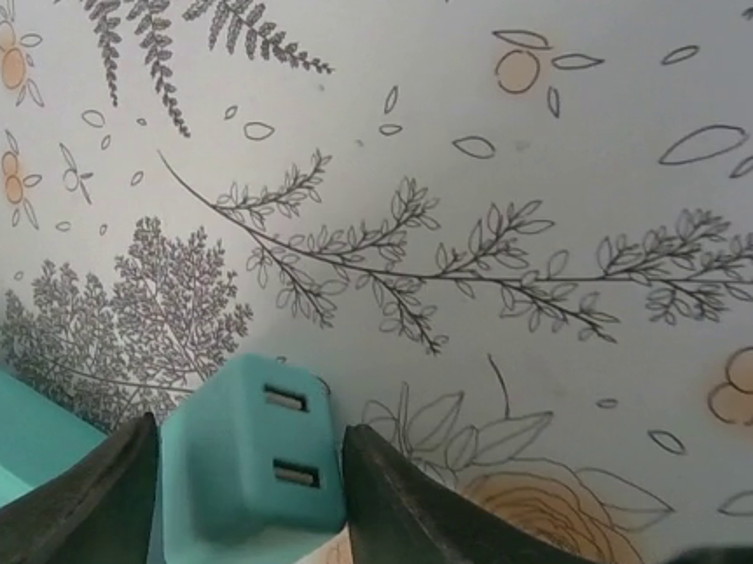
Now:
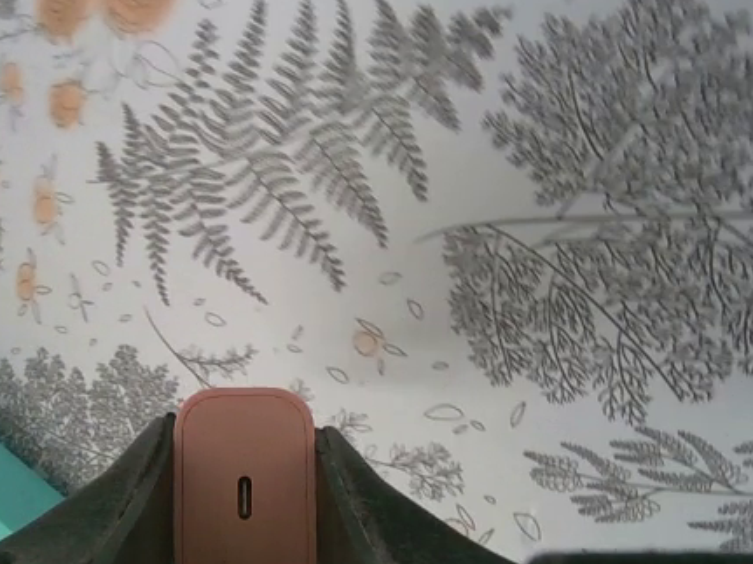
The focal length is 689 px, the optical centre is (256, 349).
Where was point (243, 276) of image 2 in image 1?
[287, 43]
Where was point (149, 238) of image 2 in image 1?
[146, 45]
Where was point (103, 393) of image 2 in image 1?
[130, 298]
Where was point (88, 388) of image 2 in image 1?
[110, 297]
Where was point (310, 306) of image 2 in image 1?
[405, 45]
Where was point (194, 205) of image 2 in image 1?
out of view
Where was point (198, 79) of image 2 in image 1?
out of view
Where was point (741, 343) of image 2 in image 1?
out of view
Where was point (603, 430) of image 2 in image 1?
out of view
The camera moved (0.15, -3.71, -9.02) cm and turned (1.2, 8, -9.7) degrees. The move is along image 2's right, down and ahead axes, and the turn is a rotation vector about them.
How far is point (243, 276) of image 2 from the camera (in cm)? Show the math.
In image 1: (287, 43)
Lens distortion: small
Without the rotation = (287, 43) rotated by (-1.2, -8, 9.7) degrees = (241, 62)
Disparity in y = 62 - 276 = -214 px
Pixels from centre = 62 - 349 = -287 px
Depth = (focal length * move down - pixels from centre * move ahead) / disparity = (689 * (-3.71) - (-287) * (-9.02)) / (-214) = (-2556.19 - 2588.74) / (-214) = -5144.93 / (-214) = 24.0 cm
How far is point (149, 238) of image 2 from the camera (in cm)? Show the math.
In image 1: (146, 45)
Lens distortion: small
Without the rotation = (146, 45) rotated by (-1.2, -8, 9.7) degrees = (100, 31)
Disparity in y = 31 - 238 = -207 px
Pixels from centre = 31 - 349 = -318 px
Depth = (focal length * move down - pixels from centre * move ahead) / disparity = (689 * (-3.71) - (-318) * (-9.02)) / (-207) = (-2556.19 - 2868.36) / (-207) = -5424.55 / (-207) = 26.2 cm
